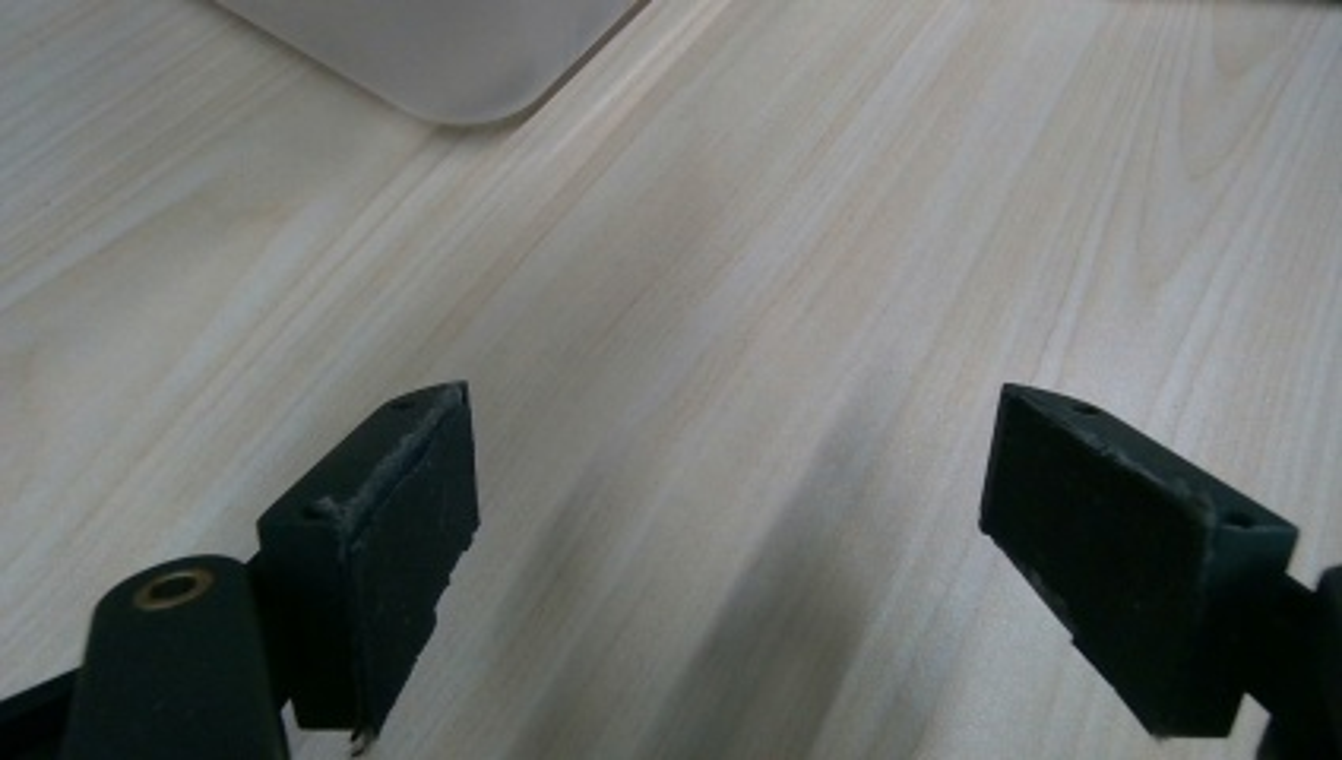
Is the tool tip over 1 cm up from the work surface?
yes
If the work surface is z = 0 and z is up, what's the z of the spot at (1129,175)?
roughly 0.0 cm
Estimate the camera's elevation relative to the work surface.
roughly 12.6 cm
